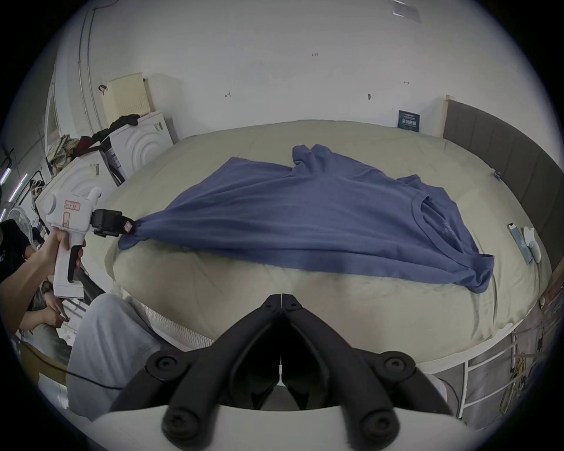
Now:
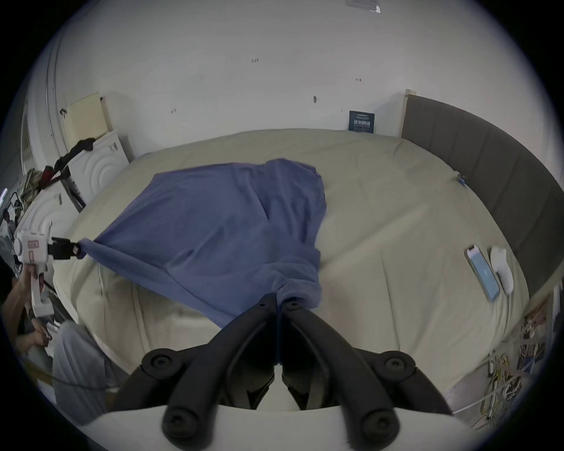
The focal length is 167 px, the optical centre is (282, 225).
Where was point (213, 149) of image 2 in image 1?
[281, 130]
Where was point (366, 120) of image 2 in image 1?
[412, 120]
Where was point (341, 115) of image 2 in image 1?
[391, 114]
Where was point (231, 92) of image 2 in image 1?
[289, 82]
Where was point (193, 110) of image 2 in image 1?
[249, 96]
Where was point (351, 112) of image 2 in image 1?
[400, 111]
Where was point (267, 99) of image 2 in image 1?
[324, 92]
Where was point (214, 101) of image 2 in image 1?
[272, 89]
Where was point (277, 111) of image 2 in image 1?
[334, 104]
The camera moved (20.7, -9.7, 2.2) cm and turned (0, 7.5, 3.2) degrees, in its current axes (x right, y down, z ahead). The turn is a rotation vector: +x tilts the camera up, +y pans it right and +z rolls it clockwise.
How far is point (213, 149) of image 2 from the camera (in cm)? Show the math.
In image 1: (281, 130)
Lens distortion: too large to triangulate
Depth by eye ≈ 71.4 cm
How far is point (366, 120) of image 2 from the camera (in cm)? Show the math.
In image 1: (412, 120)
Lens distortion: too large to triangulate
Depth by eye ≈ 85.0 cm
